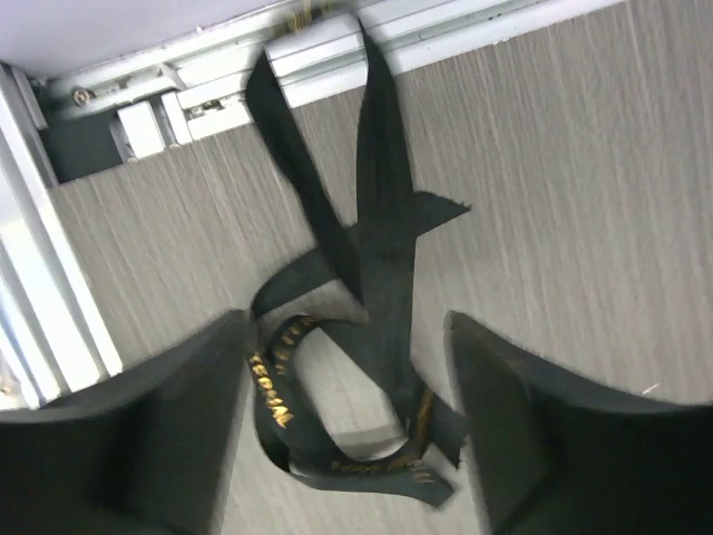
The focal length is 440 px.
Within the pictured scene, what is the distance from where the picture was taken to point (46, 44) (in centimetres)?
25.0

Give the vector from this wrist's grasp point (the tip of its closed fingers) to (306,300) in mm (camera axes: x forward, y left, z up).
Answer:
(125, 28, -1)

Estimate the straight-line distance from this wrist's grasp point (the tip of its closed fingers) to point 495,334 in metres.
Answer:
0.050

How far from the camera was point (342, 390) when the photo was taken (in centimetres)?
28.9

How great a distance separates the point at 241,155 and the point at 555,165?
191 mm

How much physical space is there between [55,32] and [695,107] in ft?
1.227

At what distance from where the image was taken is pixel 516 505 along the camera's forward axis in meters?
0.093

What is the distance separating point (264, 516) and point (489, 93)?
31.8 cm

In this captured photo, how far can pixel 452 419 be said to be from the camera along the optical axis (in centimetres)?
29.0

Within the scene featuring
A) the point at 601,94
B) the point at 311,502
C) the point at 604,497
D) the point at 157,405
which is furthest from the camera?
the point at 311,502

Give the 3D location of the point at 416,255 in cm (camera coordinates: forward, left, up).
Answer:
(27.5, -3.7, 0.9)

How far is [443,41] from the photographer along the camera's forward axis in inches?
10.02

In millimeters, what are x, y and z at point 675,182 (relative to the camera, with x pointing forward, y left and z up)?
(268, -197, 54)

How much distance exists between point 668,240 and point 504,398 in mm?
244

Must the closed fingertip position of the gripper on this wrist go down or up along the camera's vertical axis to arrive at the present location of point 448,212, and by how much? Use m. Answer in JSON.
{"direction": "up", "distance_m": 0.054}

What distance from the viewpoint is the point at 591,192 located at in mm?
269

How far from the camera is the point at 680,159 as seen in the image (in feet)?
0.870

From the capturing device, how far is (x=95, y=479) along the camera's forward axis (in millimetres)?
64

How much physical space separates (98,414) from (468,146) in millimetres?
243

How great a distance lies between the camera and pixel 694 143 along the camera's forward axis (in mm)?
264

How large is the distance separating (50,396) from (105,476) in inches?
10.91

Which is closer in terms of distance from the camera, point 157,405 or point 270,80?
point 157,405

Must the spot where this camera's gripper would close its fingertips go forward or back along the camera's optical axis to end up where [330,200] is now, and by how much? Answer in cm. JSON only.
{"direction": "forward", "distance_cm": 11.7}

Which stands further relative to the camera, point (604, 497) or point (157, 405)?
point (157, 405)

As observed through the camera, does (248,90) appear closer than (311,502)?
Yes

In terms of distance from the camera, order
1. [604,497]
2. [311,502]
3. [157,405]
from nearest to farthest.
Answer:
[604,497], [157,405], [311,502]

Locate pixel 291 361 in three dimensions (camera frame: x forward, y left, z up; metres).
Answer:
(0.280, 0.042, -0.059)
